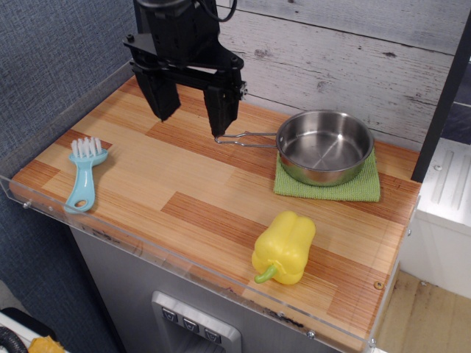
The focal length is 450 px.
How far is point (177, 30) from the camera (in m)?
0.30
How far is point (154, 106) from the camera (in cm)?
36.6
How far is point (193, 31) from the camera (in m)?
0.31
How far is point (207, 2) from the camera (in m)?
0.31
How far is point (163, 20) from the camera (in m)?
0.30
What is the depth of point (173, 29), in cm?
29.7
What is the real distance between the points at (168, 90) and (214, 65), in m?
0.08
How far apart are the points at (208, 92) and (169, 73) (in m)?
0.04
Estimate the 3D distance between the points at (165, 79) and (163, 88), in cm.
1.8
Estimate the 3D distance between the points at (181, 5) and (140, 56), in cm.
7.5
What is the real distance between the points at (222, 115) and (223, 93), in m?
0.02
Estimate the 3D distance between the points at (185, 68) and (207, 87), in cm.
3.2
